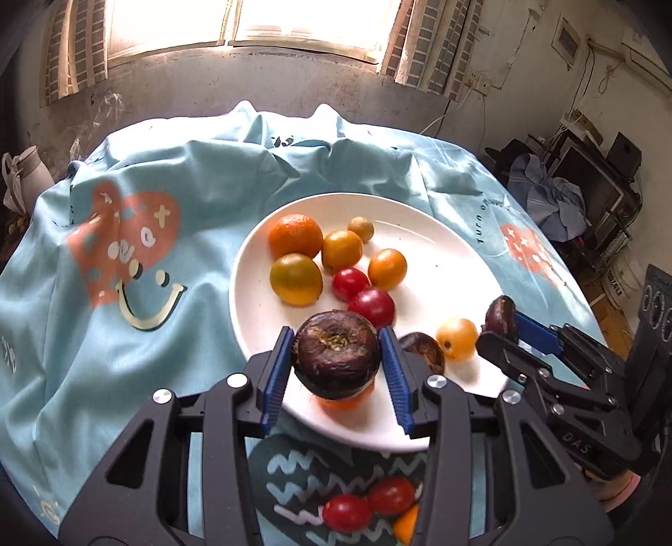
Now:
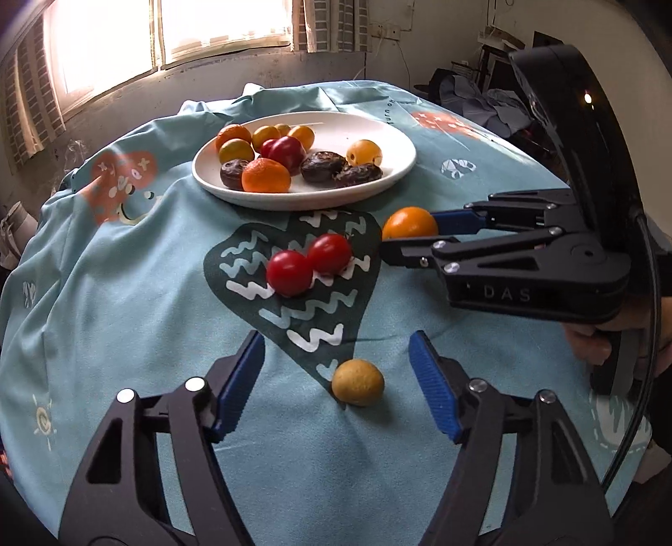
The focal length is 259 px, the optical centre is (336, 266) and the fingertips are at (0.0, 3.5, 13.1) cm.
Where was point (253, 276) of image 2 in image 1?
[305, 503]
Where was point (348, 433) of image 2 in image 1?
out of view
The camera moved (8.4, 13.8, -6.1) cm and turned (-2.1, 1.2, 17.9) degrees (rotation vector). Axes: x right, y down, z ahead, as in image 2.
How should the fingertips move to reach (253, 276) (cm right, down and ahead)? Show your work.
Same point in image 1: (305, 503)
Lens distortion: too large to triangulate
Depth by eye ≈ 17.7 cm
Right of the camera ≈ -5.9 cm
Down from the camera ≈ 0.7 cm
Offset = (right, down, depth) − fingertips = (-5.9, 0.7, 17.7) − (0.0, 3.5, 13.1) = (-5.9, -2.8, 4.6) cm
Between the fingers? no
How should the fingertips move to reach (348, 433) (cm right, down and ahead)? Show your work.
Same point in image 1: out of view, so can't triangulate
Depth by eye ≈ 11.6 cm
Right of the camera ≈ 0.7 cm
Down from the camera ≈ 8.8 cm
Offset = (right, down, depth) − fingertips = (0.7, 8.8, 11.6) − (0.0, 3.5, 13.1) = (0.7, 5.3, -1.5) cm
Between the fingers? no
